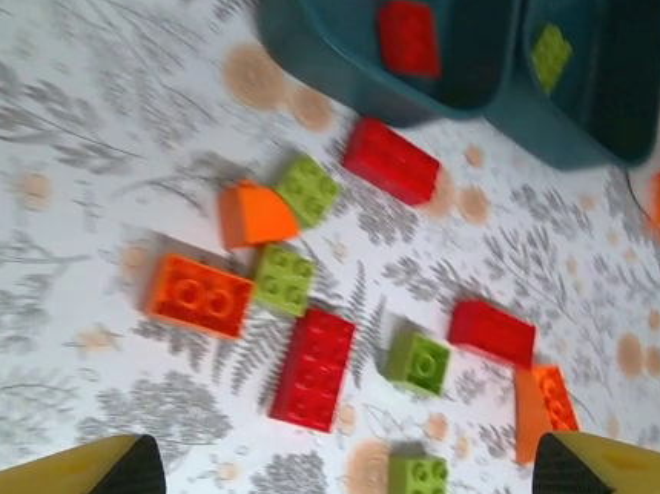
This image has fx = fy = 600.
The camera sees pixel 369,253 at a depth of 39 cm.
Seen from the camera, pixel 106,220 lies at a depth of 30 cm.
Of the two, pixel 528,439 and pixel 175,109, the farther is pixel 528,439.
In camera coordinates, pixel 223,269 has a depth of 33 cm.
The distance from pixel 369,253 to pixel 175,109 is 15 cm.
The scene depth at pixel 148,267 is 31 cm.
Pixel 223,269 lies at a distance from pixel 148,267 of about 4 cm.
The Euclidean distance from pixel 528,439 to pixel 106,220 measures 32 cm.
